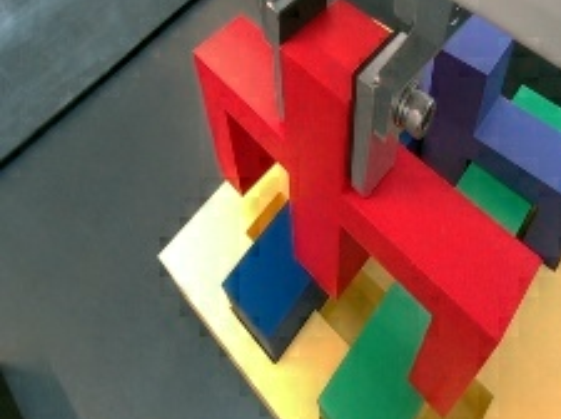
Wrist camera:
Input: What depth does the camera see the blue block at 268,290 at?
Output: 208 mm.
